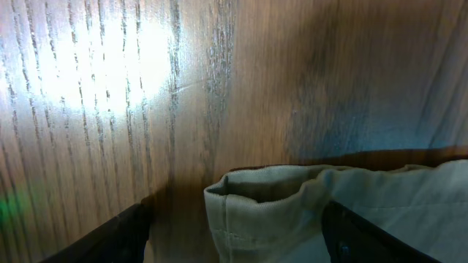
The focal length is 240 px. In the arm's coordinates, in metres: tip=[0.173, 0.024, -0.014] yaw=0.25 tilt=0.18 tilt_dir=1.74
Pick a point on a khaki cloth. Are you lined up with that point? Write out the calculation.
Khaki cloth: pixel (265, 201)
Going straight down, the gripper lands at: (233, 215)
Gap right in the image ≈ 0.012 m
Gap up in the image ≈ 0.008 m
Image right, in the arm's axes = (cos(yaw), sin(yaw)) = (cos(0.25), sin(0.25)) = (0.969, 0.247)
Image up, in the arm's axes = (-sin(yaw), cos(yaw)) = (-0.247, 0.969)
Move = gap right × image right + gap up × image up = 0.012 × (0.969, 0.247) + 0.008 × (-0.247, 0.969) = (0.010, 0.011) m
New position = tip + move = (0.173, 0.024) + (0.010, 0.011) = (0.183, 0.035) m
Length of the move = √(0.010² + 0.011²) = 0.015 m
Lined up (within 0.02 m)? 0.015 < 0.02, so yes
